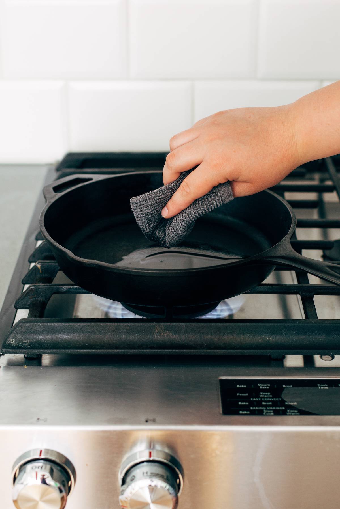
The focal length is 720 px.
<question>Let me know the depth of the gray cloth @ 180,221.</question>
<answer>0.744 m</answer>
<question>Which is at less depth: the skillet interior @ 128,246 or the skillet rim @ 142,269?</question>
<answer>The skillet rim</answer>
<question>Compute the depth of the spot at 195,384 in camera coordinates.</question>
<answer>0.632 m</answer>
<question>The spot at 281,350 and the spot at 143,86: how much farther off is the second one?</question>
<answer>0.399 m</answer>
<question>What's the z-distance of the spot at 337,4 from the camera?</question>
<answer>0.994 m</answer>
